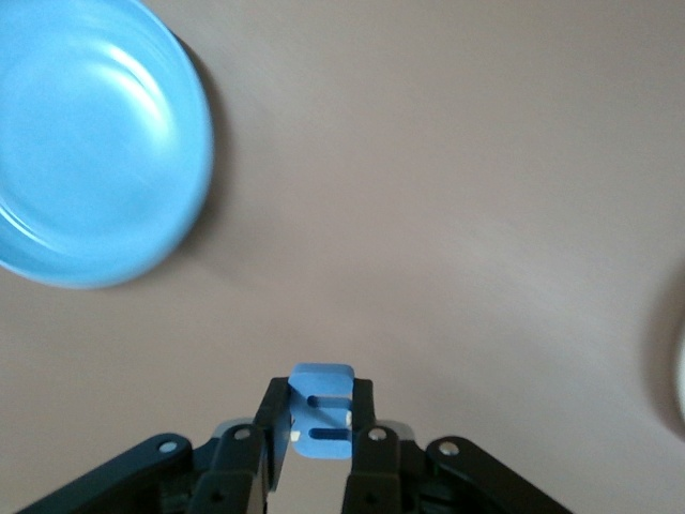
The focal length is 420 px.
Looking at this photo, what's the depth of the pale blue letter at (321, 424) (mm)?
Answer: 147 mm
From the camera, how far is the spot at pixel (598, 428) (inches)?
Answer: 12.6 in
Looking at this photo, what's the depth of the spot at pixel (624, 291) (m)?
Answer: 0.302 m
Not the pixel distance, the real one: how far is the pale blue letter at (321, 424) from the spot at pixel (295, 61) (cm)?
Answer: 23.7 cm
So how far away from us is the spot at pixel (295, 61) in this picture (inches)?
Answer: 11.1 in
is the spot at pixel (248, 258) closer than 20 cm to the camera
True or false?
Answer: False
